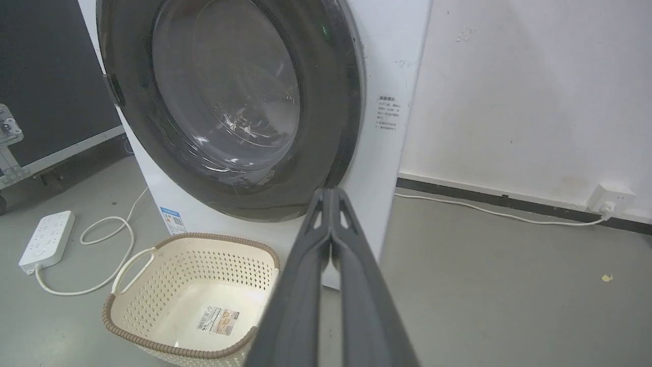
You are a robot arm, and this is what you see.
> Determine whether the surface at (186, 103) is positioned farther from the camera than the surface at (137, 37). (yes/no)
Yes
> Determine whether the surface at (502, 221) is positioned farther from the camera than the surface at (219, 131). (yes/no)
Yes
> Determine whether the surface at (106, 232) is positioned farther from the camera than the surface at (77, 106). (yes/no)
No
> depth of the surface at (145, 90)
46.2 centimetres
